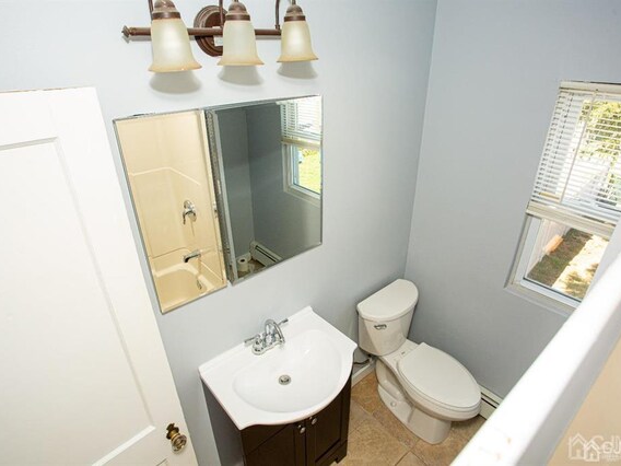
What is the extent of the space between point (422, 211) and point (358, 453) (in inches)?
55.1

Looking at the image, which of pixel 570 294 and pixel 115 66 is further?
pixel 570 294

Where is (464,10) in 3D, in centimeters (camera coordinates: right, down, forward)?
(67, -97, 152)

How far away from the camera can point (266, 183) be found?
141 cm

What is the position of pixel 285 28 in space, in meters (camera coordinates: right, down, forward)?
(-0.07, -0.61, 1.05)

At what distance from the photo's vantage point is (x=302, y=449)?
60.1 inches

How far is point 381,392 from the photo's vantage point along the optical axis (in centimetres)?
222

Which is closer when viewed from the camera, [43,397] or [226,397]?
[43,397]

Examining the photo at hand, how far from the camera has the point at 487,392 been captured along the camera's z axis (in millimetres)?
2060

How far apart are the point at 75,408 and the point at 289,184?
3.33ft

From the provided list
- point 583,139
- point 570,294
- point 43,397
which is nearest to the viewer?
point 43,397

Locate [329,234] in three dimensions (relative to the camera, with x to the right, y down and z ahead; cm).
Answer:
(9, 1, 168)

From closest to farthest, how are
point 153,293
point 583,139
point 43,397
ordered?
point 43,397 → point 153,293 → point 583,139

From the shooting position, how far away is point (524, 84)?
1.45m

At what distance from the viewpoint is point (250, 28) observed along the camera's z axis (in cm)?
95

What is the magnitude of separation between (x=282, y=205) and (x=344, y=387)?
0.85 meters

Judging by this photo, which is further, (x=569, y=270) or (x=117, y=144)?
(x=569, y=270)

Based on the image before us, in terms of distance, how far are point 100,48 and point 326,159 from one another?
34.5 inches

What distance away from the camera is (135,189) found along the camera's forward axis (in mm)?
1026

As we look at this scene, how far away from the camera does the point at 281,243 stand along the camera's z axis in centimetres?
151

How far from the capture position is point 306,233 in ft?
5.20

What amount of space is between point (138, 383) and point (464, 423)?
1908mm

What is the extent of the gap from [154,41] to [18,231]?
0.52 m
